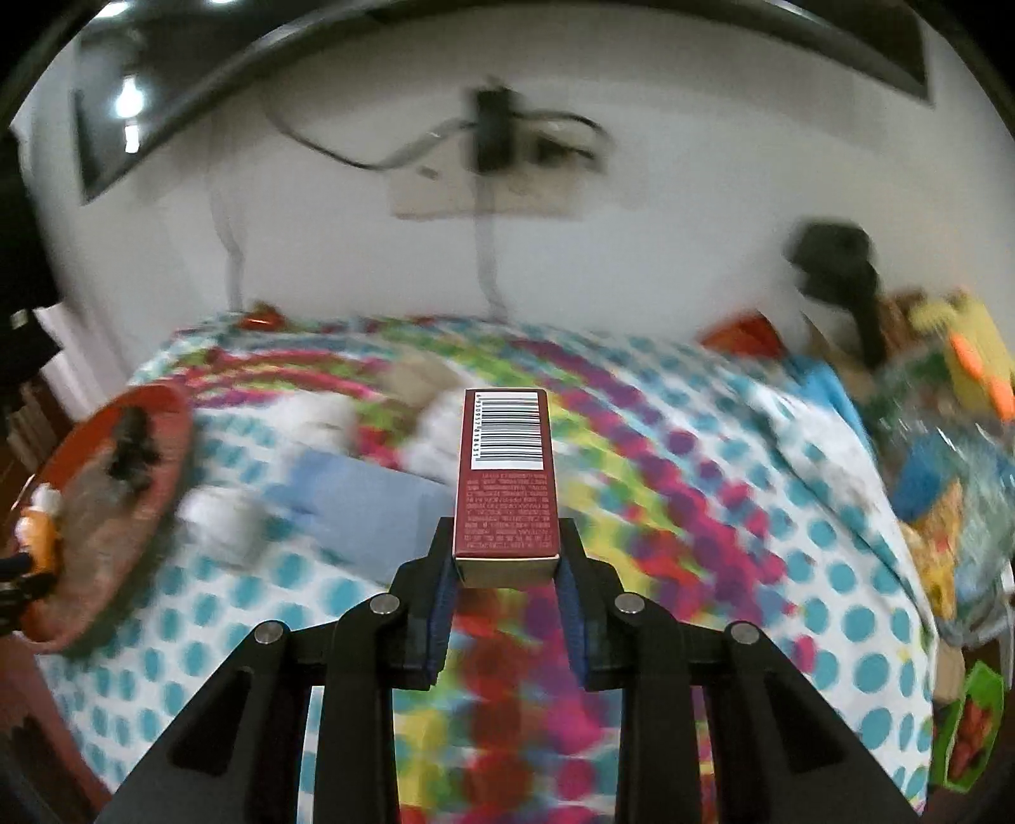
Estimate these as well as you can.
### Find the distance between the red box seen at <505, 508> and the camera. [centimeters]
11.2 centimeters

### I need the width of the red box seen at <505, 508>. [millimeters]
29 millimeters

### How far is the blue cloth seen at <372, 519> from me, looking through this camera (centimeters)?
17.7 centimeters

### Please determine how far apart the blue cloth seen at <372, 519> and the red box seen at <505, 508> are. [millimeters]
94 millimeters

